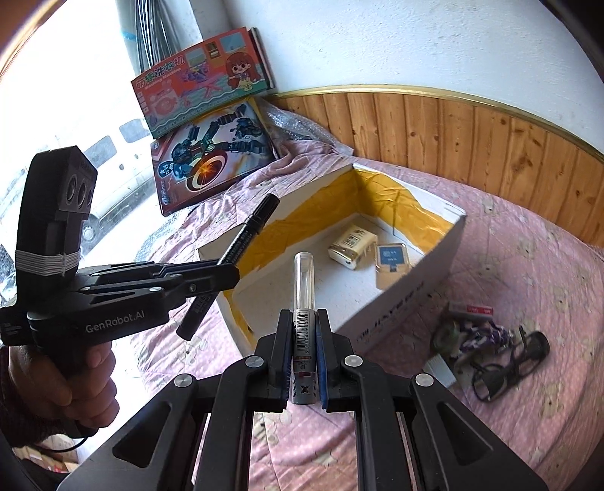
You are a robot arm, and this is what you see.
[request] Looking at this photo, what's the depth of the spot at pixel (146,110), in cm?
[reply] Maybe 56.5cm.
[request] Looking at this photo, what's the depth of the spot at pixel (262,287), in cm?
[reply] Maybe 38.9cm.
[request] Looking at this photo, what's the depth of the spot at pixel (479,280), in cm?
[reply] Maybe 28.8cm.
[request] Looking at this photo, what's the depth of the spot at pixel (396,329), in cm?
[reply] Maybe 28.1cm.
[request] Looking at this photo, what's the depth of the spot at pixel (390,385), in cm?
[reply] Maybe 6.4cm.
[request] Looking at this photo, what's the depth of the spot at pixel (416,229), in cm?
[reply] Maybe 33.1cm.
